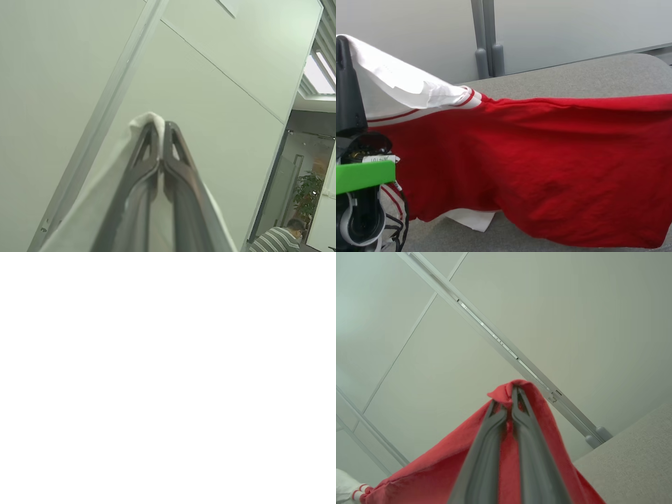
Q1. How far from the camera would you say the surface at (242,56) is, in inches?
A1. 36.2 inches

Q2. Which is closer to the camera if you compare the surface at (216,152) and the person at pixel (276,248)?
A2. The surface at (216,152)

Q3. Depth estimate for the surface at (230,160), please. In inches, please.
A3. 39.0 inches

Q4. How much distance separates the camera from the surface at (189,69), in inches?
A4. 31.2 inches

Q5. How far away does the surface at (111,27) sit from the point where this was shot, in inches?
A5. 24.7 inches

